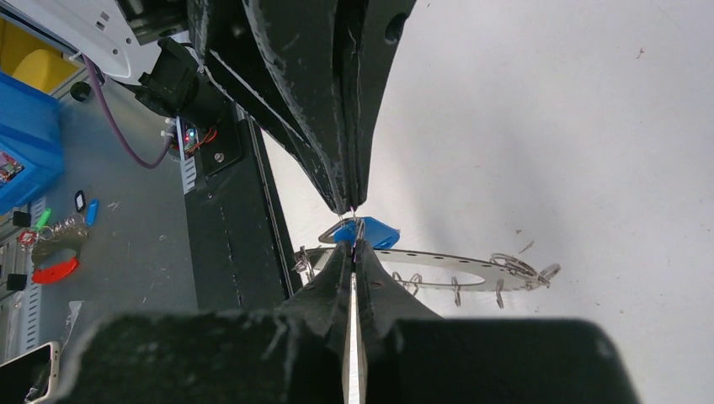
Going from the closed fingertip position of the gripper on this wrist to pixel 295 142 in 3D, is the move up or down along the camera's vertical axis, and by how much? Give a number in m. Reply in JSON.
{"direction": "up", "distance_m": 0.042}

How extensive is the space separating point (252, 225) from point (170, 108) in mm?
188

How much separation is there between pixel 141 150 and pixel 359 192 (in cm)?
59.3

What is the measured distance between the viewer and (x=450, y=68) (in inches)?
16.42

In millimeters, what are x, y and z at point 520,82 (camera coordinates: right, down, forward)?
(172, -129, 380)

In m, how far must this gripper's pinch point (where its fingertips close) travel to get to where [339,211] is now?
0.016

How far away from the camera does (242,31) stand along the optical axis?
114 millimetres

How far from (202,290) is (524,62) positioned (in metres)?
0.470

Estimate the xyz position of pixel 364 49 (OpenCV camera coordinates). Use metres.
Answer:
(0.002, -0.042, 0.097)

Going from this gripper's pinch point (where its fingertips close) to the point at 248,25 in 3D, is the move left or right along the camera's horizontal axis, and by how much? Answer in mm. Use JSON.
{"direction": "left", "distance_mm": 32}

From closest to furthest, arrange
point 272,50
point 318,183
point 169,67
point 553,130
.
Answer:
point 272,50 → point 318,183 → point 553,130 → point 169,67

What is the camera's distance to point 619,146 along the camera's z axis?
32.7 cm

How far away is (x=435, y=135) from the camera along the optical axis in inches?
15.81

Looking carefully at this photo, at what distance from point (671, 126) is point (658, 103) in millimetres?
24

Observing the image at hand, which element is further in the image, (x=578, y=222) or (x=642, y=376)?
(x=578, y=222)

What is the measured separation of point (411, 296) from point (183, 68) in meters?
0.493

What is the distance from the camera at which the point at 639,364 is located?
0.281m

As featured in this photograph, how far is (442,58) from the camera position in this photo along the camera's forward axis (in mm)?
425

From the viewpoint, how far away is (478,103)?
1.286ft

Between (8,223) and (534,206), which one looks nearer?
(534,206)

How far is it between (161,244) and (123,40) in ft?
0.894

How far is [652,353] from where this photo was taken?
28.0cm

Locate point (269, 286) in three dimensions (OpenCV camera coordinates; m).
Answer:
(-0.106, 0.097, 0.435)

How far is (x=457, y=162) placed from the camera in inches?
15.11

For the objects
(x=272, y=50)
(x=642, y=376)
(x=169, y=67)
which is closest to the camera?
(x=272, y=50)

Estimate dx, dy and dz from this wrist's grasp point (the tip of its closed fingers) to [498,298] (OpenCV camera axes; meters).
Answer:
(0.130, 0.067, 0.181)
